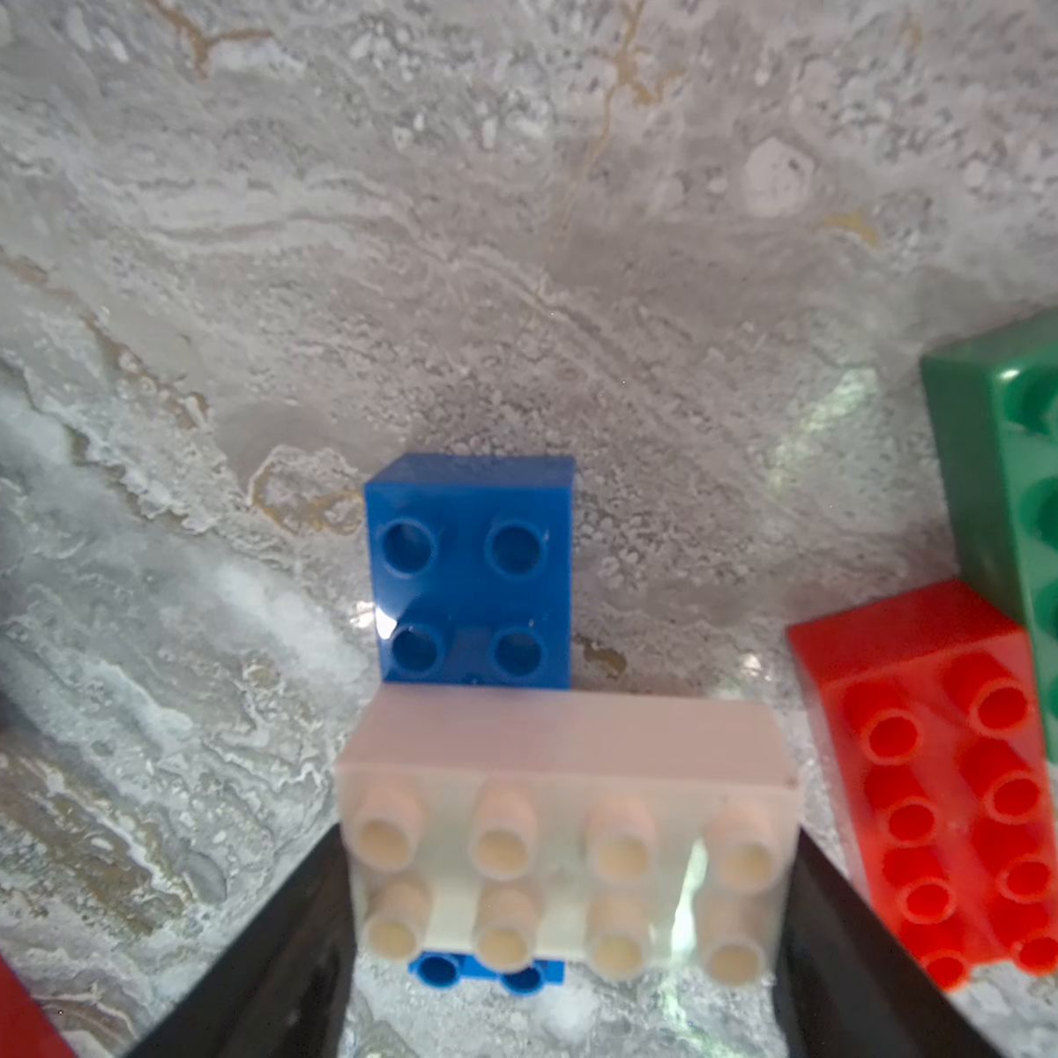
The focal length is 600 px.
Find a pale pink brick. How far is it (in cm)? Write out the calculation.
Location: (570, 760)
Edge pixels: (341, 824), (795, 844)
Size in the image = sqrt((795 - 341)**2 + (844 - 824)**2) = 454 px
Actual size ~ 6.3 cm
Distance = focal length * actual size / size in the image = 600 * 6.3 / 454 = 8.3 cm
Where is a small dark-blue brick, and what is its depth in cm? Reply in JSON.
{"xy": [471, 569], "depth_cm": 9.3}
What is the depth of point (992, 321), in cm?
9.5
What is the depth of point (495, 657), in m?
0.09
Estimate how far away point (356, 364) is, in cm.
10.4
